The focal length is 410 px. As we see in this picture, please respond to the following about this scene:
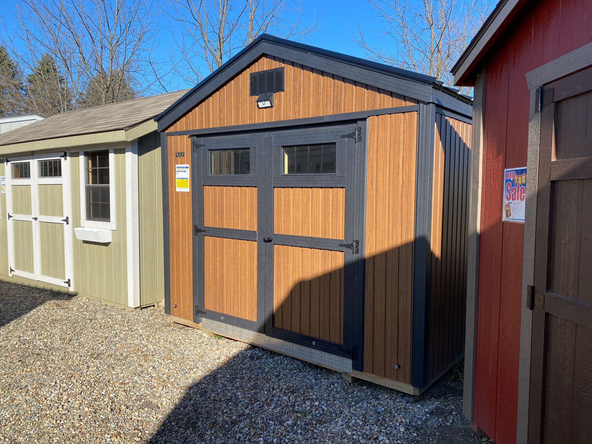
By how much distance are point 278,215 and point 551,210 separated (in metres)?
2.51

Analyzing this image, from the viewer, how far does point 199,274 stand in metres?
4.89

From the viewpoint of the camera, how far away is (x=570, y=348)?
204 cm

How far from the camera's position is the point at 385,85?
11.0ft

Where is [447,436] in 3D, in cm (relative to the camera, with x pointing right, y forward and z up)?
(109, 293, -155)

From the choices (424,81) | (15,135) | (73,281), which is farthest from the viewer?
(15,135)

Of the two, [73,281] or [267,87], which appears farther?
[73,281]

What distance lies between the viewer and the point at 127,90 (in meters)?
17.0

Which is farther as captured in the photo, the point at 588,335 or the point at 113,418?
the point at 113,418

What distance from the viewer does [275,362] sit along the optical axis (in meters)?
4.16

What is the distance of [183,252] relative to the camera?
5.03m

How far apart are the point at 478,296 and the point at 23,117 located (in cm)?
1319

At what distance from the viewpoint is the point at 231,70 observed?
4.39 meters

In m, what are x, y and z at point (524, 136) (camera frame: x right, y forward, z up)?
(1.35, 2.39, 0.51)

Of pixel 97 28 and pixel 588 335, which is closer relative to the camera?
pixel 588 335

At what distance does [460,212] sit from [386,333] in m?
1.35

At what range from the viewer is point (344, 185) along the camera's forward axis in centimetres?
369

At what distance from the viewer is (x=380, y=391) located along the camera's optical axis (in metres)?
3.60

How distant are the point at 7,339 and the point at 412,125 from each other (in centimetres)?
521

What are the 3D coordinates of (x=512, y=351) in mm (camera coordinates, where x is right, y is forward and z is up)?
(1330, 2490, -797)

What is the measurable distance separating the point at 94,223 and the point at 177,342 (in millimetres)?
2718

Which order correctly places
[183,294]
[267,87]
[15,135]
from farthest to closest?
[15,135]
[183,294]
[267,87]

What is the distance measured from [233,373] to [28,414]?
1694mm
